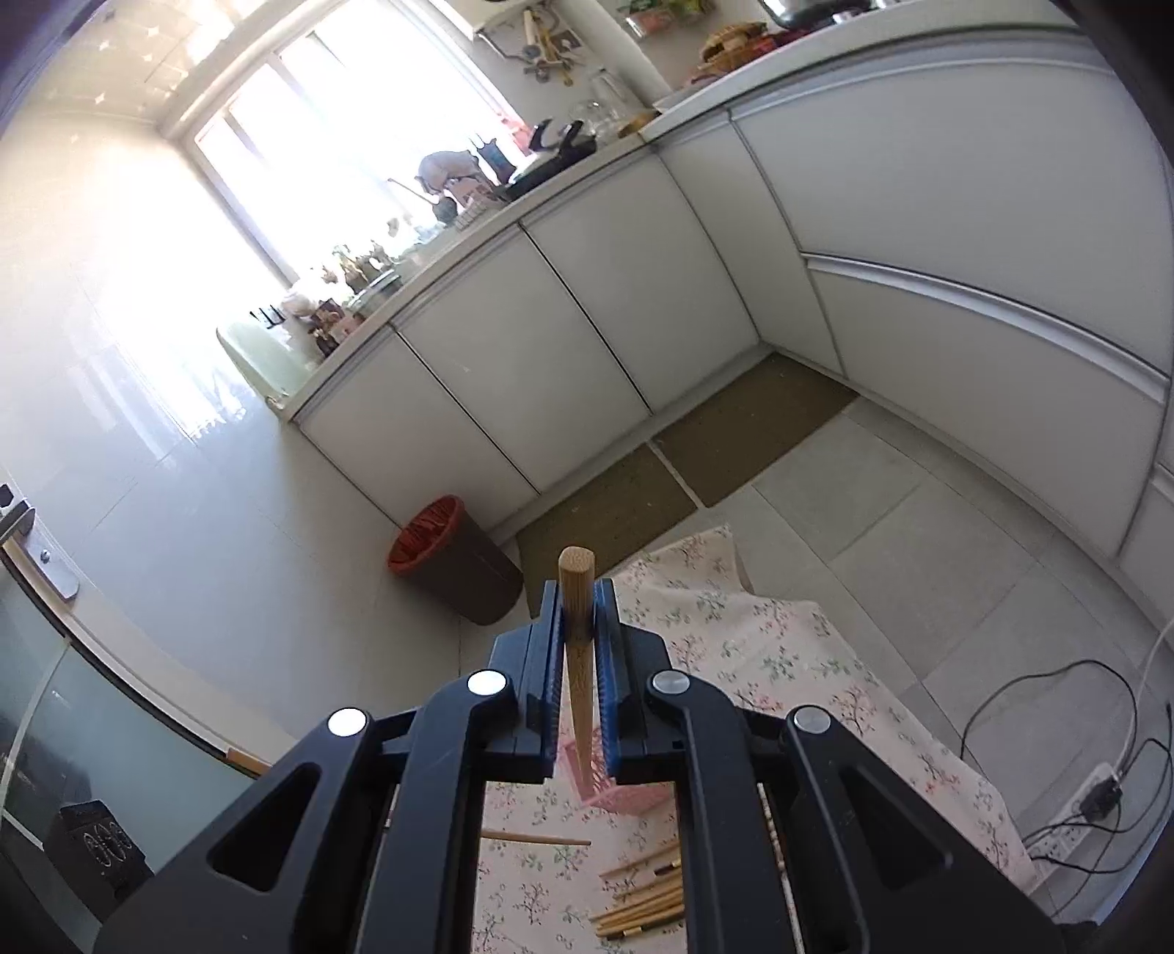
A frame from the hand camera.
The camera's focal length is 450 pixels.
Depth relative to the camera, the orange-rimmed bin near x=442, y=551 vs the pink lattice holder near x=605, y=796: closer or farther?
farther

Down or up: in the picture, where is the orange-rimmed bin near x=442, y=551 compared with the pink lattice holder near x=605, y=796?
up

